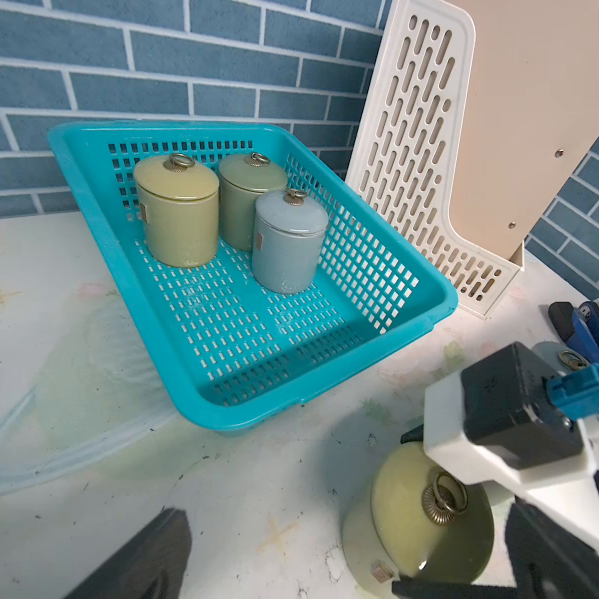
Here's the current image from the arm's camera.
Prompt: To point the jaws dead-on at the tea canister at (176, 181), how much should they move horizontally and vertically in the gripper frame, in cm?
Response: left: 17.1 / up: 5.2

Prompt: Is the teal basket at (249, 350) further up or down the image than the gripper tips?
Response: Up

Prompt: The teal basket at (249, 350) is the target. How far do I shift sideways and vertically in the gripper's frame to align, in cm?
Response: left: 10.1 / down: 9.6

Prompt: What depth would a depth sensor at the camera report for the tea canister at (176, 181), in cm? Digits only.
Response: 33.3

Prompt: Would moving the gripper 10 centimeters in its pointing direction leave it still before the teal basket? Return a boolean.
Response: True

